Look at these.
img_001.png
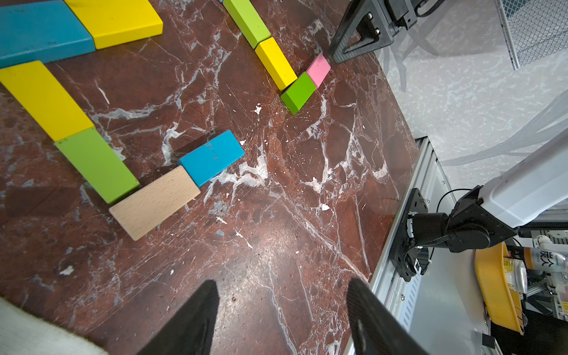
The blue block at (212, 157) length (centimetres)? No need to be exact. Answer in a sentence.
At full length, the blue block at (212, 157) measures close to 6 centimetres.
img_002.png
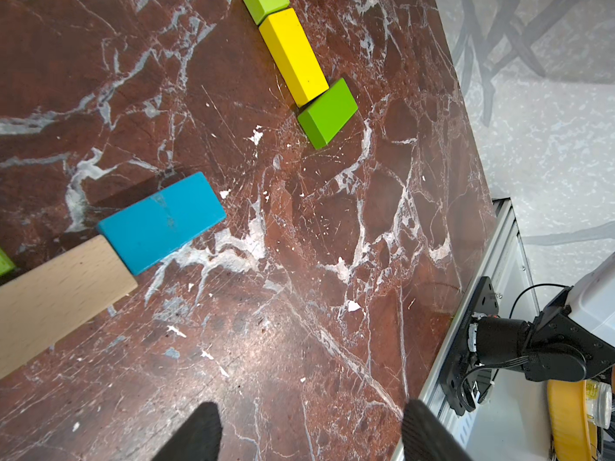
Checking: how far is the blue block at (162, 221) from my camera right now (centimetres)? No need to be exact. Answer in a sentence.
Measured from the camera, the blue block at (162, 221) is 16 centimetres away.
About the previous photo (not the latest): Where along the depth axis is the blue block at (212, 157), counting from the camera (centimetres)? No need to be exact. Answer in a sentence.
The camera depth at the blue block at (212, 157) is 19 centimetres.
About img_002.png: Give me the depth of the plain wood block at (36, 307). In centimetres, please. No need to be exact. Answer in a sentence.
The plain wood block at (36, 307) lies at roughly 12 centimetres from the camera.
